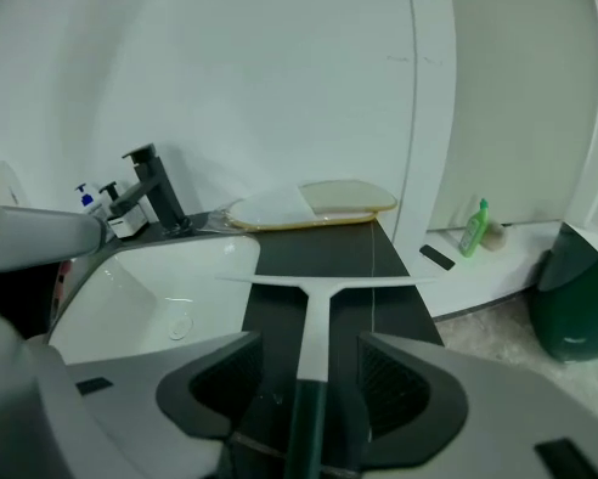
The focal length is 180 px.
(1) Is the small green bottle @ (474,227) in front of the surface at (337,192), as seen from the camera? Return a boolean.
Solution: false
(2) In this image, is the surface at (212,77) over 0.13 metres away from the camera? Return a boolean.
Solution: true
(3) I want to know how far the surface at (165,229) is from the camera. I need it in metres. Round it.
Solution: about 0.36 metres
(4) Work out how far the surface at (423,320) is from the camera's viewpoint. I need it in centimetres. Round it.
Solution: about 15 centimetres
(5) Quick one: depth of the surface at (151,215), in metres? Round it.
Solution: about 0.41 metres
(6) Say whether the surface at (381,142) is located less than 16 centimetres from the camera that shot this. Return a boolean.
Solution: false
